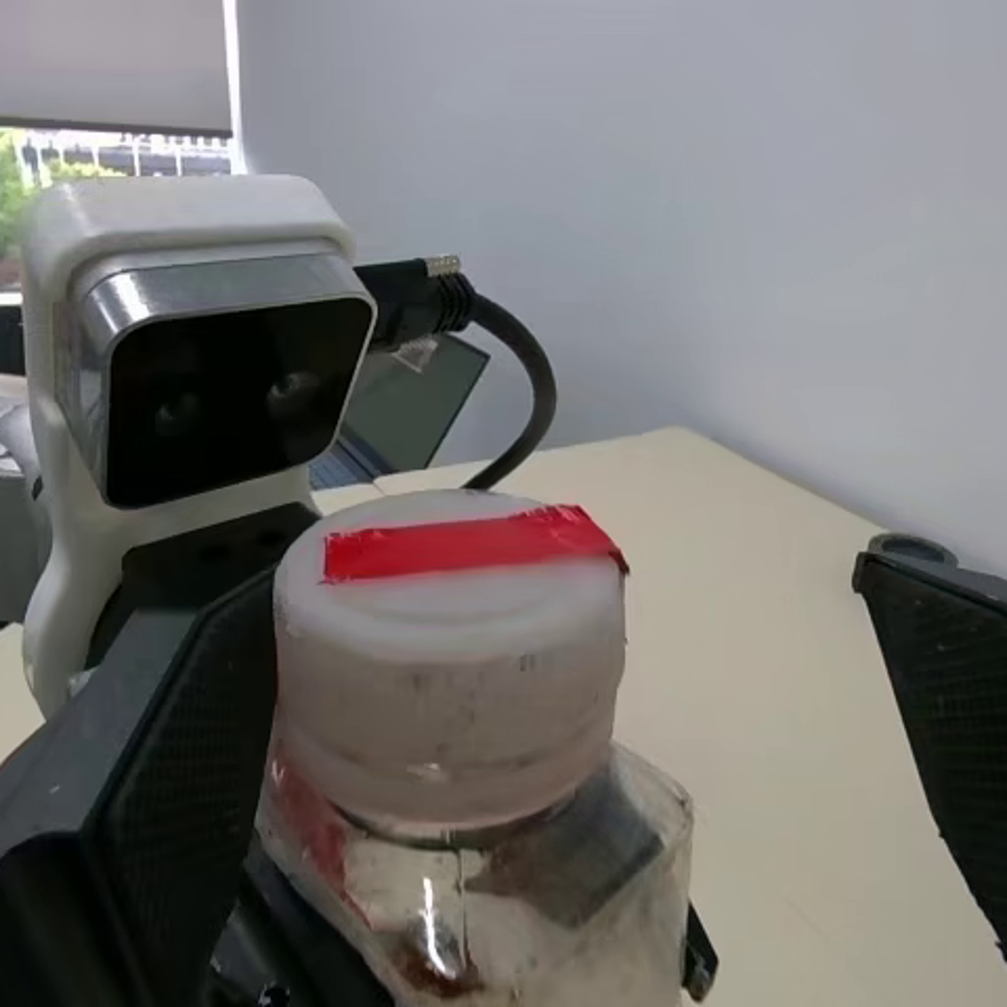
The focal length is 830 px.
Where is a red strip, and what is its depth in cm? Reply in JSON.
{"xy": [546, 533], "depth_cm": 9.8}
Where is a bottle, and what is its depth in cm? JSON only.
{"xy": [458, 812], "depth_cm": 8.8}
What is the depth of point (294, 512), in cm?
15.3
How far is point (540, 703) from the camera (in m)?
0.084
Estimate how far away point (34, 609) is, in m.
0.145
